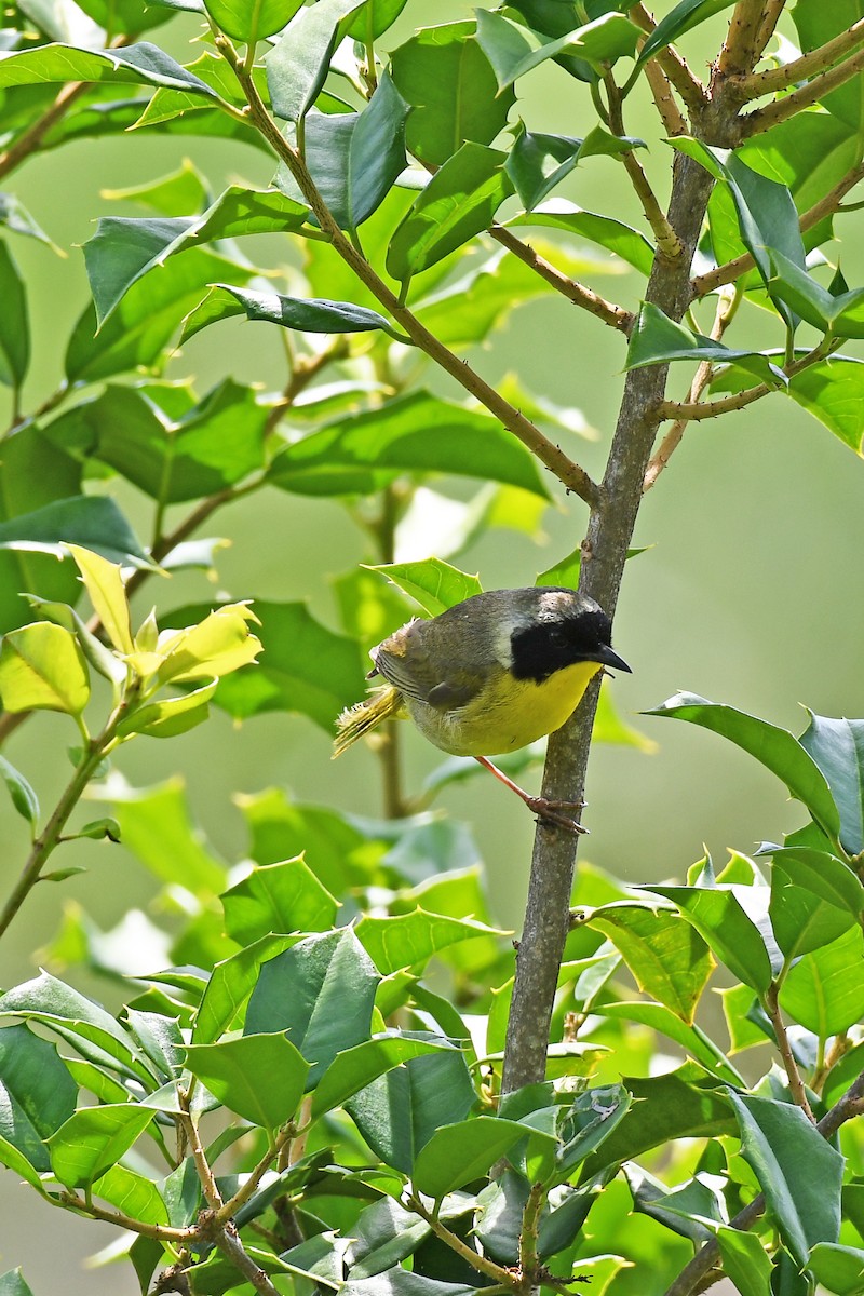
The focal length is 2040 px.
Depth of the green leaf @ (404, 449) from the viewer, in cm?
roughly 71.6 cm

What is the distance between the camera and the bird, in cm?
roughly 75.1 cm

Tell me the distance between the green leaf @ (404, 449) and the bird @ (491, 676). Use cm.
roughly 9.3 cm

